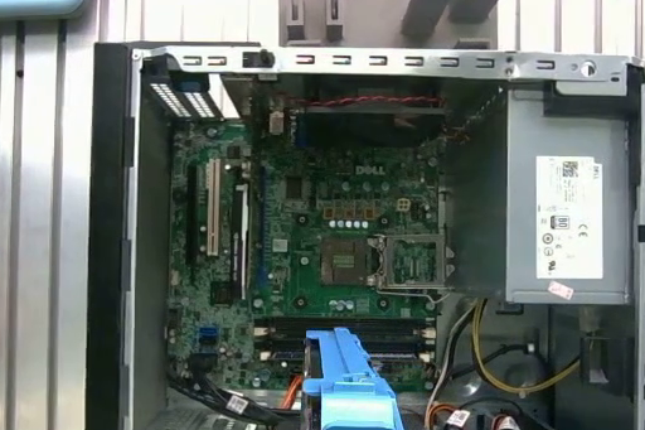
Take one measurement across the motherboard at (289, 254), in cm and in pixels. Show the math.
Physical span: about 24.6 cm
Opposite edges: (170, 250), (447, 260)
Span in pixels = sqrt((447 - 170)^2 + (260 - 250)^2) = 277 px
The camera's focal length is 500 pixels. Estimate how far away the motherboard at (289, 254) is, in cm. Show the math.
Distance = focal length * physical span / span in pixels = 500 * 24.6 / 277 = 44.4 cm
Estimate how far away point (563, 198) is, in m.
0.316
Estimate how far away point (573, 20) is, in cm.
48.2
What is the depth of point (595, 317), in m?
0.372
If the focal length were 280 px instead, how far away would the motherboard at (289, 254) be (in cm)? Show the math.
Distance = focal length * physical span / span in pixels = 280 * 24.6 / 277 = 24.9 cm
